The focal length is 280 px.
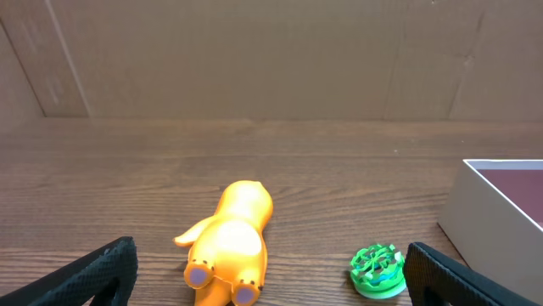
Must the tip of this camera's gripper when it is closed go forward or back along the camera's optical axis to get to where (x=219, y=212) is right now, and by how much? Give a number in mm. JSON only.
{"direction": "forward", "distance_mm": 176}

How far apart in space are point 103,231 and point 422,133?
56.3 cm

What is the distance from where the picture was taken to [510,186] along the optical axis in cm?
30.7

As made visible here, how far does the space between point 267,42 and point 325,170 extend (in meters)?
0.27

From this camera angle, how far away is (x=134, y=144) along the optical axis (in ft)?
1.68

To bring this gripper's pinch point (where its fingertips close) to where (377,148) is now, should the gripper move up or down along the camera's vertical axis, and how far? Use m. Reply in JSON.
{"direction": "up", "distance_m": 0.044}

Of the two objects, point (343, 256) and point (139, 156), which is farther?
point (139, 156)

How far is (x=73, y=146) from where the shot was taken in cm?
50.3

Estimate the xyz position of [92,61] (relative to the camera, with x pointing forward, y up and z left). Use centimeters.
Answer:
(55.2, 18.7, 36.6)

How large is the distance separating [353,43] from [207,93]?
1.016 feet

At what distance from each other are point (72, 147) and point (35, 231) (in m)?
0.22

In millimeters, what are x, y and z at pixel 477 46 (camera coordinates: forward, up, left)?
(527, 208, -395)

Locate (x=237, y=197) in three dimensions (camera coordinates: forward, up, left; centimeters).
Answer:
(28.6, -4.5, 3.6)

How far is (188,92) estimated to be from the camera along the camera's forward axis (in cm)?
58.3

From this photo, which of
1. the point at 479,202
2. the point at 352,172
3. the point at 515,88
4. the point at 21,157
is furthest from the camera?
the point at 515,88

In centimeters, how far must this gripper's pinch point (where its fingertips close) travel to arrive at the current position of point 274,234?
23.2

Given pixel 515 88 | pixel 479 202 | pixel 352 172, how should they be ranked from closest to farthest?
1. pixel 479 202
2. pixel 352 172
3. pixel 515 88

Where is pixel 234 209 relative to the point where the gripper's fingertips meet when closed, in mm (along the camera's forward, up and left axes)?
(175, -21, 37)

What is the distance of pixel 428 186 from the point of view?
399 millimetres

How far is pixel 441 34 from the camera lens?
20.35 inches

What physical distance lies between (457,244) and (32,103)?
0.81 m

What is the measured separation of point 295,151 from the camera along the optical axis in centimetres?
48.8

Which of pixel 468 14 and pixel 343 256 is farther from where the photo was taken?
pixel 468 14

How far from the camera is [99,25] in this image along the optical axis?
516mm

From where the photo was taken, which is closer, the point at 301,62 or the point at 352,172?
the point at 352,172

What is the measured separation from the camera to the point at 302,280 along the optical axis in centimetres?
26.8

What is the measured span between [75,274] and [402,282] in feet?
0.81
